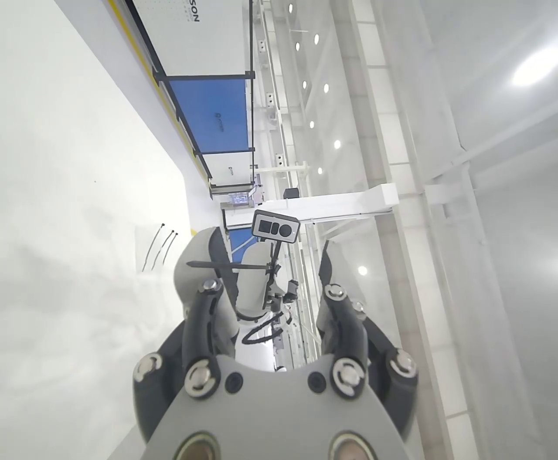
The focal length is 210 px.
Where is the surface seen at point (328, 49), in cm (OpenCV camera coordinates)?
(105.9, -386.3, 384.7)

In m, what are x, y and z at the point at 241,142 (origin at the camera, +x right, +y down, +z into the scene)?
(-0.468, -1.420, 2.756)

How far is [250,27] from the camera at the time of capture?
1.584 m

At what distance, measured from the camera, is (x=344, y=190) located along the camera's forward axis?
398.2 cm

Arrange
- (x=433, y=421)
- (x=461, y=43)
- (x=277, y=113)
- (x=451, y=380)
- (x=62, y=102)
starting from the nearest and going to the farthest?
(x=62, y=102) < (x=461, y=43) < (x=451, y=380) < (x=433, y=421) < (x=277, y=113)

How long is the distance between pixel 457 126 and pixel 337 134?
2.166 meters

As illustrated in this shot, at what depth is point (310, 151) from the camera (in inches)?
198.26

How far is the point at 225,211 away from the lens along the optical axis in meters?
4.101

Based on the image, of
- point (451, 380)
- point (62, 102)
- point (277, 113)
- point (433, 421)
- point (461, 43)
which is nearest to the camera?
point (62, 102)

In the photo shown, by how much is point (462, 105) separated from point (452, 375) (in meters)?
3.156

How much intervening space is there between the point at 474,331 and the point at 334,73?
4.791 m

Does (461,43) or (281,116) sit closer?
(461,43)

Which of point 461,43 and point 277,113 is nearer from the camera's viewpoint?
point 461,43

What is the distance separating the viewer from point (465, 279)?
2.234 metres

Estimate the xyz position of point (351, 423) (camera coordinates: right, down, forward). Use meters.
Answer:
(0.020, 0.047, 0.051)

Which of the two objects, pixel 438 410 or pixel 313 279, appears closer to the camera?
pixel 438 410

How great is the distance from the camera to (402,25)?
260.9 centimetres

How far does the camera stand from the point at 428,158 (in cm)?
254.3

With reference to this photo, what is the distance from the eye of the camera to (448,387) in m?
2.308

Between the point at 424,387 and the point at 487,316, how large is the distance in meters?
1.457

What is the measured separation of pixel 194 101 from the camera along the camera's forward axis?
2.077 meters

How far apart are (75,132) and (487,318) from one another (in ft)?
10.621

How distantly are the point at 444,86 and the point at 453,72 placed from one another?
142 millimetres
